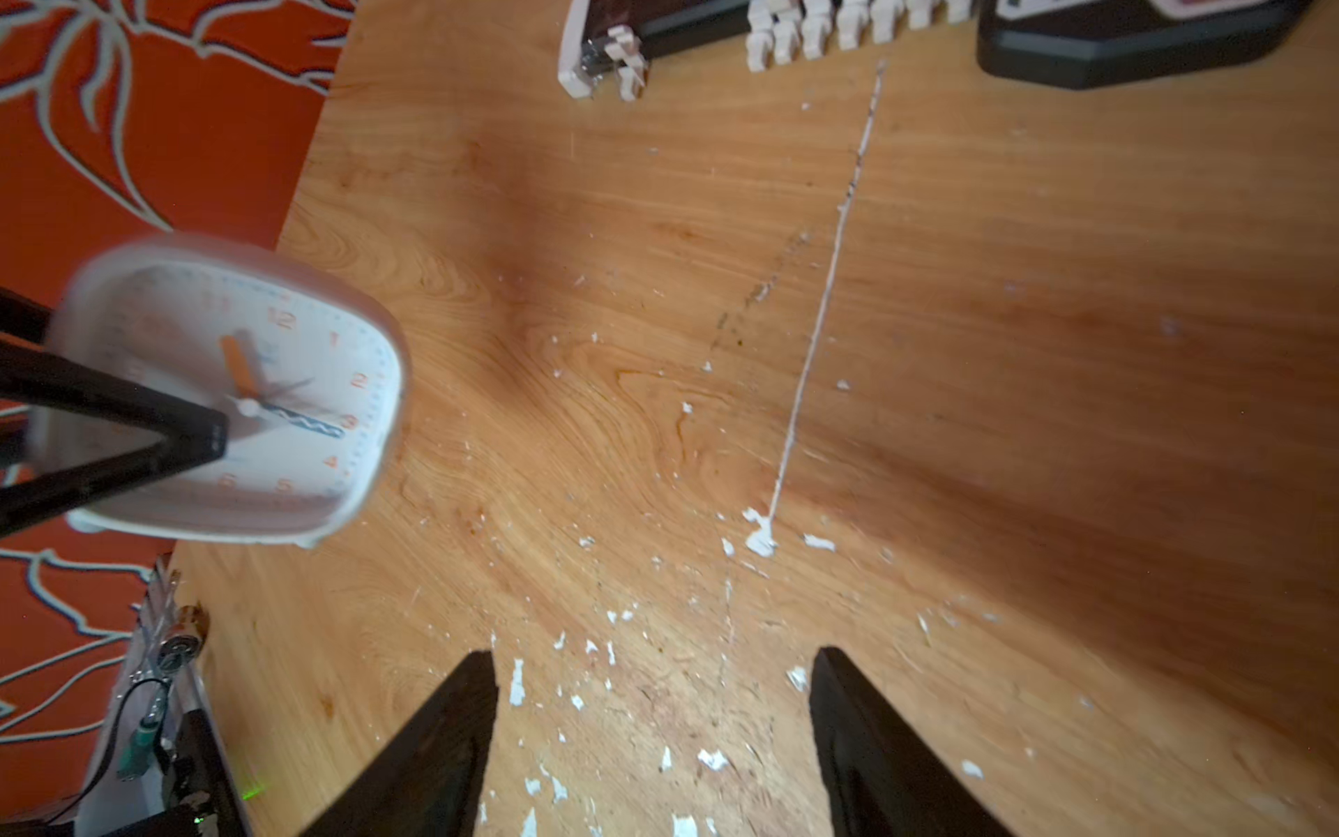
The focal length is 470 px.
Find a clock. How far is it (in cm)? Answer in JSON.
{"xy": [211, 321], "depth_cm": 17.0}
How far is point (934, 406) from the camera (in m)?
0.155
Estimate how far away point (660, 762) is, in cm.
18.3
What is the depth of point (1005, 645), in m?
0.136
